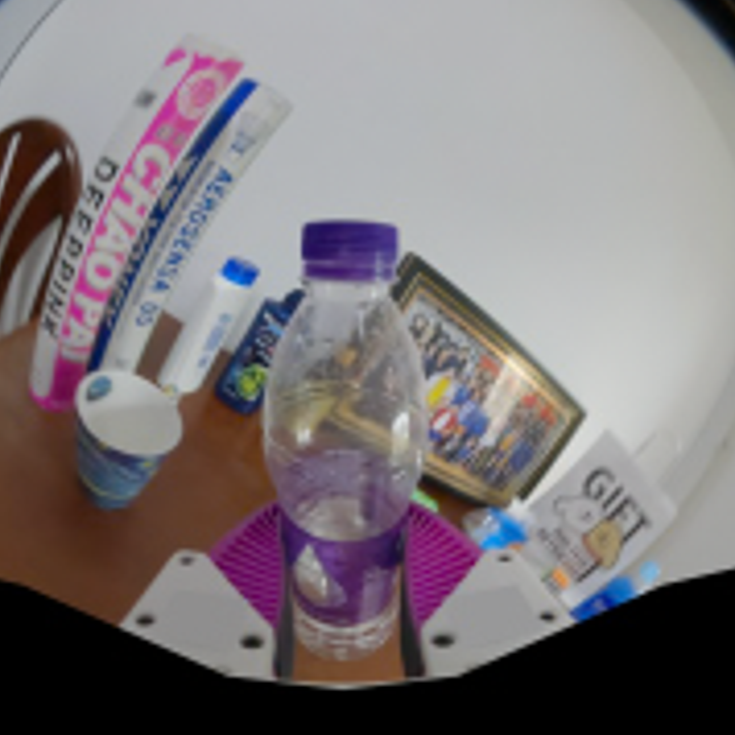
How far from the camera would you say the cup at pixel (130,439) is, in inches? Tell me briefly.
The distance between the lens and the cup at pixel (130,439) is 10.5 in.

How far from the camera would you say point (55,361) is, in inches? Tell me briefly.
The distance between the lens and point (55,361) is 9.6 in.

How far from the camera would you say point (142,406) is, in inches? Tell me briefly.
The distance between the lens and point (142,406) is 10.8 in.

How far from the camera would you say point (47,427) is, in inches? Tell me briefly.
The distance between the lens and point (47,427) is 9.8 in.

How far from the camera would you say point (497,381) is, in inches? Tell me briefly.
The distance between the lens and point (497,381) is 27.8 in.

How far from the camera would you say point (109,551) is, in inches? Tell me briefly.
The distance between the lens and point (109,551) is 8.4 in.

